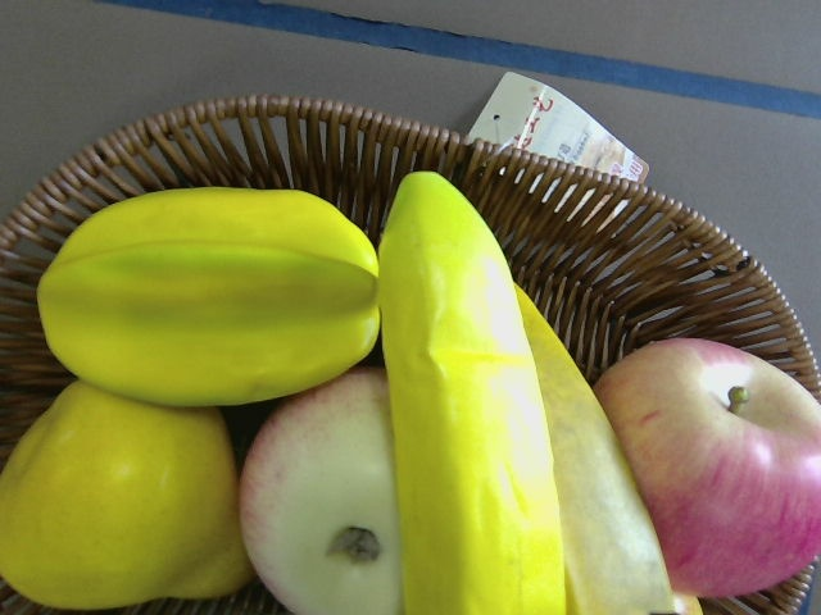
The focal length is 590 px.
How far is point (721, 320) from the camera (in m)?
0.223
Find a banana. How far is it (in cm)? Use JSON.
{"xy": [480, 528], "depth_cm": 13.1}
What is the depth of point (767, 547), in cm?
16.6
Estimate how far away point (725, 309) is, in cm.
22.0
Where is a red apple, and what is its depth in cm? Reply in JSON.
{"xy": [727, 470], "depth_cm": 16.5}
